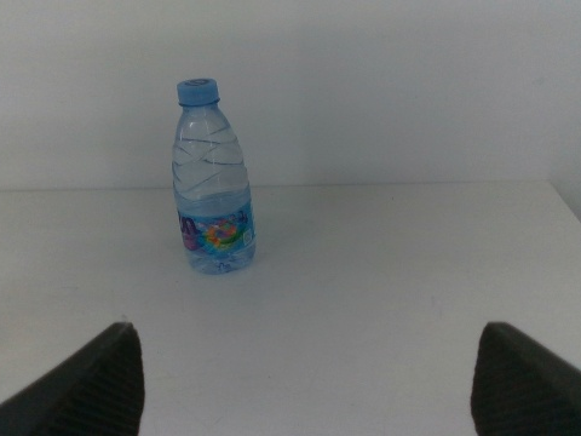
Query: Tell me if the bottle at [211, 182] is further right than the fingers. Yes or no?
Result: no
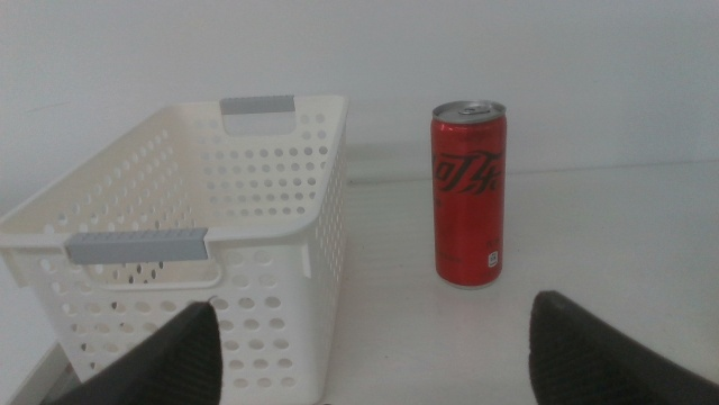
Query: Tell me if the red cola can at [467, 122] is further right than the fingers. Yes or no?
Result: yes
